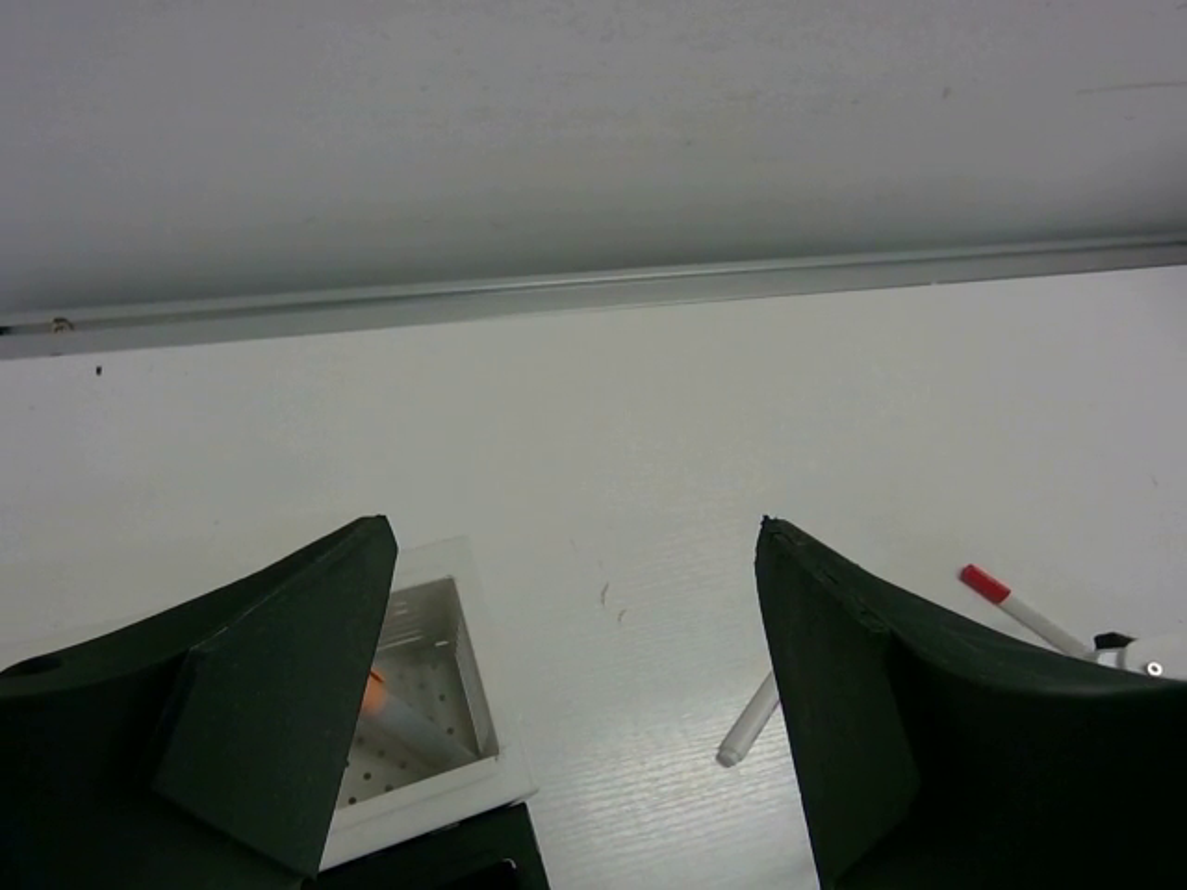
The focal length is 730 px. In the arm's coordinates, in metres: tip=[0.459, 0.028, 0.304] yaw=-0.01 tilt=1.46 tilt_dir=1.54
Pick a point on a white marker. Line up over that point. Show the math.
White marker: pixel (735, 746)
Where the gripper would land: (517, 719)
Offset right in the image ≈ 0.132 m
Offset up in the image ≈ 0.018 m, after correcting for the viewing angle (in raw pixels, the point is below the landing spot)
Image right, in the arm's axes = (cos(yaw), sin(yaw)) = (cos(-0.01), sin(-0.01)) = (1.000, -0.010)
Image up, in the arm's axes = (-sin(yaw), cos(yaw)) = (0.010, 1.000)
Move = offset right × image right + offset up × image up = 0.132 × (1.000, -0.010) + 0.018 × (0.010, 1.000) = (0.132, 0.017) m
New position = tip + move = (0.459, 0.028) + (0.132, 0.017) = (0.591, 0.045) m
Distance to move = √(0.132² + 0.017²) = 0.133 m
Lined up before the move (within 0.02 m)? 0.133 ≥ 0.02, so no
